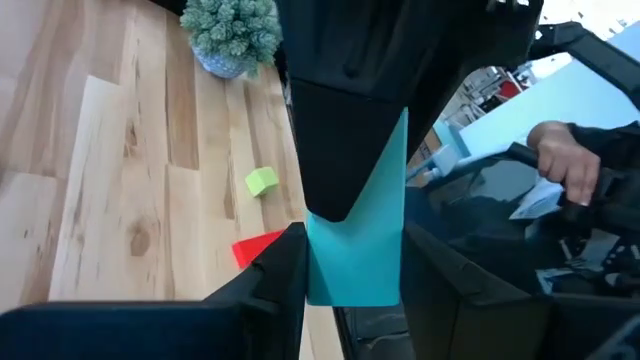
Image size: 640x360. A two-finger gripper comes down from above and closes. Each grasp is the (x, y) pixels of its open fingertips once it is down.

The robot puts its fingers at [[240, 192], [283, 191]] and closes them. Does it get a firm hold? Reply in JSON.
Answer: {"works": true}

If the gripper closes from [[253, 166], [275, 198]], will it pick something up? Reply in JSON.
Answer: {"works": true}

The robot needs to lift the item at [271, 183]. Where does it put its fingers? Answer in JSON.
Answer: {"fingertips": [[251, 162], [267, 207]]}

